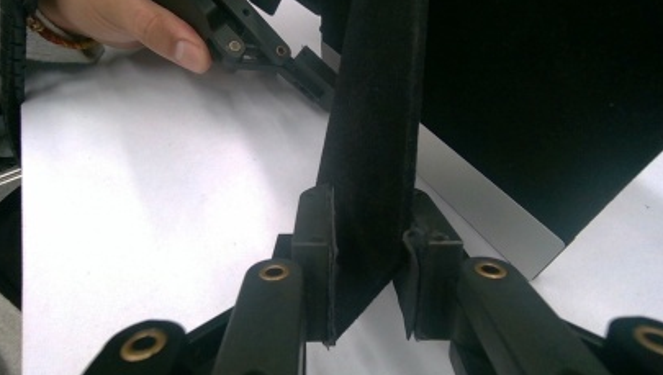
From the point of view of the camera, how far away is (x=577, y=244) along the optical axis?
0.149m

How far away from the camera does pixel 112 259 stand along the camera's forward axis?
15.9 cm

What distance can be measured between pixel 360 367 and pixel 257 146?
121 mm

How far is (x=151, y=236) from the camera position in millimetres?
165

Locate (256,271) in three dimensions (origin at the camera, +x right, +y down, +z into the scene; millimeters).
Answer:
(-15, 16, 69)

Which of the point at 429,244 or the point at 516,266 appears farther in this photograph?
the point at 516,266

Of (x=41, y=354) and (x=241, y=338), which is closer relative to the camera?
(x=241, y=338)

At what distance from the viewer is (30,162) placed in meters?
0.198

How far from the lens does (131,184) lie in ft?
0.606

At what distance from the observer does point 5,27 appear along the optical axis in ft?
0.660

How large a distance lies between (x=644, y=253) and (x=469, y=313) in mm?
132

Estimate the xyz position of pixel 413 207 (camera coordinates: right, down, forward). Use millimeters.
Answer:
(20, 5, 86)

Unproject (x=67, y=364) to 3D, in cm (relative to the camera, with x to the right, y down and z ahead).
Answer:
(-10.0, 6.7, 13.3)

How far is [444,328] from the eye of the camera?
0.075m

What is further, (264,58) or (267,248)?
(264,58)

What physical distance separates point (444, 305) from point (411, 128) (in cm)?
3.9

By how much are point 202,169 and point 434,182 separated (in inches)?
4.65

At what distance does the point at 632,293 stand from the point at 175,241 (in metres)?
0.190

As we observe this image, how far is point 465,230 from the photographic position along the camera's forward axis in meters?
0.157

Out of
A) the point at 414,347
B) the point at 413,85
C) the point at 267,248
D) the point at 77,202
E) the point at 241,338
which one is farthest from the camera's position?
the point at 77,202

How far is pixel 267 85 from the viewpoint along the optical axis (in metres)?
0.225

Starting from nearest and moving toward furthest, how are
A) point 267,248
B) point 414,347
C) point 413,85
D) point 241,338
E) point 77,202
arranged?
point 241,338, point 413,85, point 414,347, point 267,248, point 77,202
